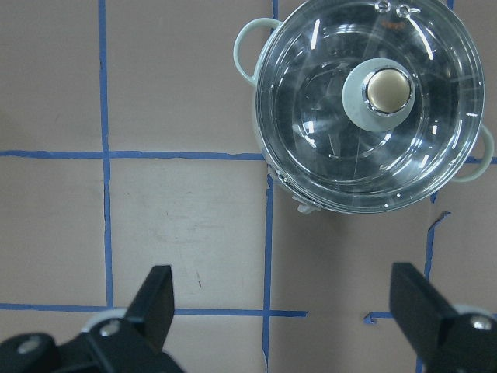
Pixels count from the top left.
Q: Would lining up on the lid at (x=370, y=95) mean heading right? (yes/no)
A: yes
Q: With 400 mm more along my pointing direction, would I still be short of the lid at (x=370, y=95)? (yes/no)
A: no
